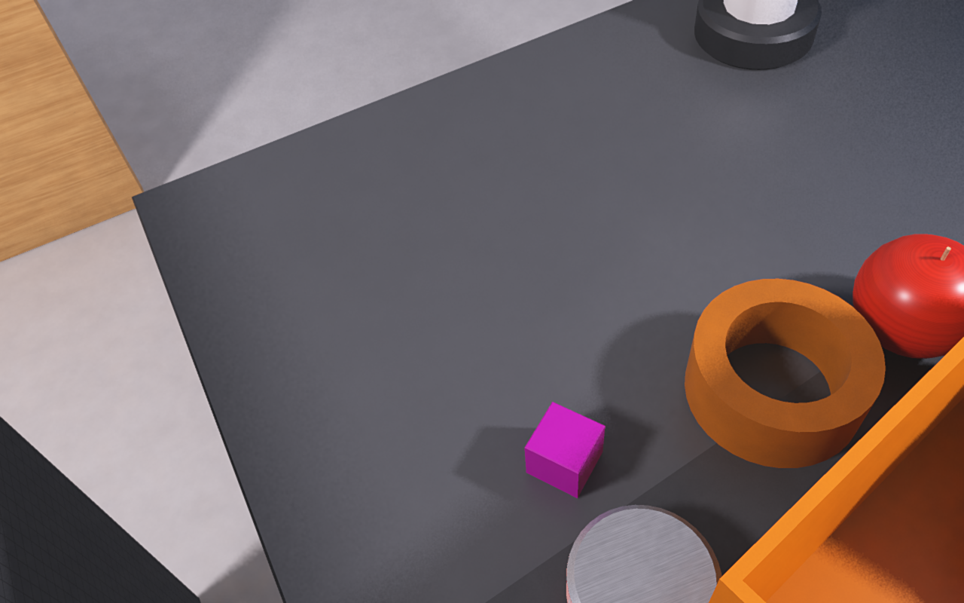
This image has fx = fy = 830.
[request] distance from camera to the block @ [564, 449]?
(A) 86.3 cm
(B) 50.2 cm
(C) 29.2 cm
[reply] (B) 50.2 cm
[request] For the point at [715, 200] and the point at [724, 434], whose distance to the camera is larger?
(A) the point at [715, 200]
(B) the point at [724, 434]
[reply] (A) the point at [715, 200]
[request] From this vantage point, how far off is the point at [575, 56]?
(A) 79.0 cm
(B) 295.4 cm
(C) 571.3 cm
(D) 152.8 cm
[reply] (A) 79.0 cm
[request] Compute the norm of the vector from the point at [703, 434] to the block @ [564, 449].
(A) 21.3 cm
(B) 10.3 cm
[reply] (B) 10.3 cm
